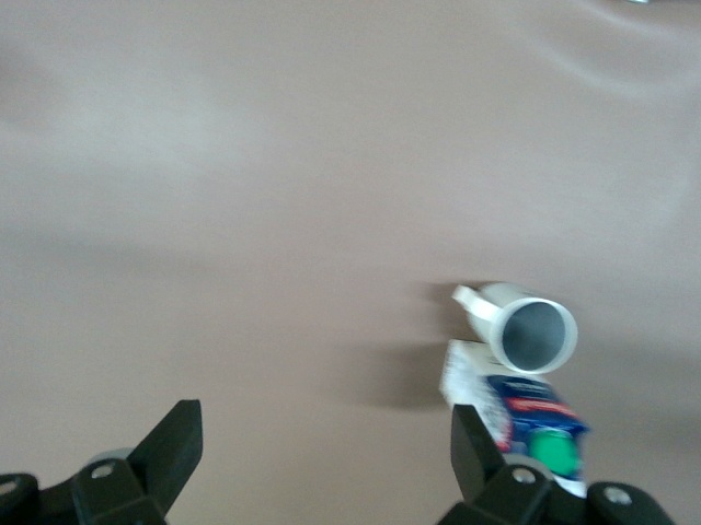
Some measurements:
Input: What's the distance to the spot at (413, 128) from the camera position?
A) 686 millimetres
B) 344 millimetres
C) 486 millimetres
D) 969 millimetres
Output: C
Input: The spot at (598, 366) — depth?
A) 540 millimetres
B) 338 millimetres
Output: A
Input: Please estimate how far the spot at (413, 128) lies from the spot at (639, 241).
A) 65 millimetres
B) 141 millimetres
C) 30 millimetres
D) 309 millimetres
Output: D
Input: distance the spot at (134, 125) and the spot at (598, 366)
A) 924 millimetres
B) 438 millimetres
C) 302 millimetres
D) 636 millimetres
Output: D
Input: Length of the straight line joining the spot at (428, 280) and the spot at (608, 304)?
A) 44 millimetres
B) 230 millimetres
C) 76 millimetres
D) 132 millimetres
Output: B
